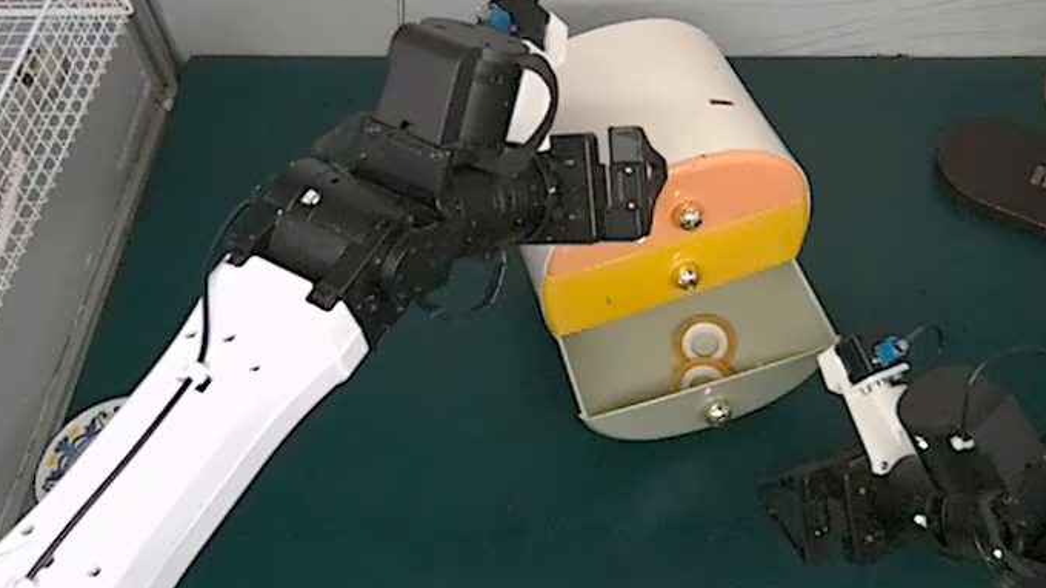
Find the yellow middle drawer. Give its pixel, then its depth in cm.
(586, 294), 89.6 cm
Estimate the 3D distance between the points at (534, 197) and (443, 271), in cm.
10.2
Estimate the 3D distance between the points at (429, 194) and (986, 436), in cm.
33.9
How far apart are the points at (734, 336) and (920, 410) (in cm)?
32.4
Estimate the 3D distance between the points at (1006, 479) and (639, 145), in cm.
28.5
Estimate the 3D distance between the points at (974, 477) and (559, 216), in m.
0.286
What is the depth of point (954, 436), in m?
0.643
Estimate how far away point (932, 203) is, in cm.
114.5
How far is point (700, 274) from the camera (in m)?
0.905
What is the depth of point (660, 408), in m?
0.874
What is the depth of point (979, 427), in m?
0.638
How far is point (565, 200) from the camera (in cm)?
65.7
